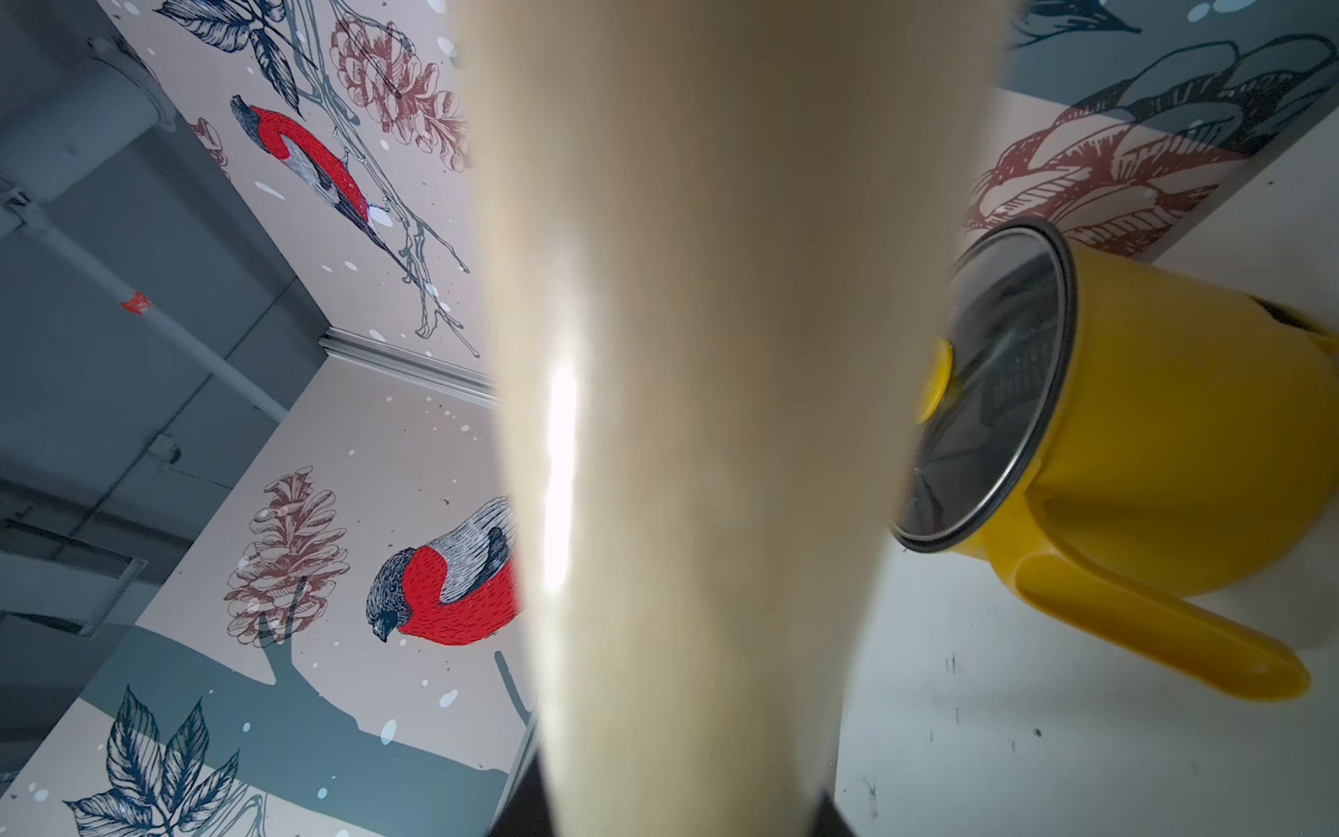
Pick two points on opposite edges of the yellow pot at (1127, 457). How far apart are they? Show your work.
Actual size ~ 15.6 cm
Opposite edges: (1078, 626), (1203, 282)
Size in the image = sqrt((1203 - 1078)**2 + (626 - 282)**2) = 366 px
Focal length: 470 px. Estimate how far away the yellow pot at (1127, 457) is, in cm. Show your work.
Distance = focal length * actual size / size in the image = 470 * 15.6 / 366 = 20.0 cm
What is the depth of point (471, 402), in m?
0.823
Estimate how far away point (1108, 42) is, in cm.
26.7
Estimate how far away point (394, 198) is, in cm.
55.0
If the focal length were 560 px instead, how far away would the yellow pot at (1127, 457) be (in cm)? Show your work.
Distance = focal length * actual size / size in the image = 560 * 15.6 / 366 = 23.9 cm
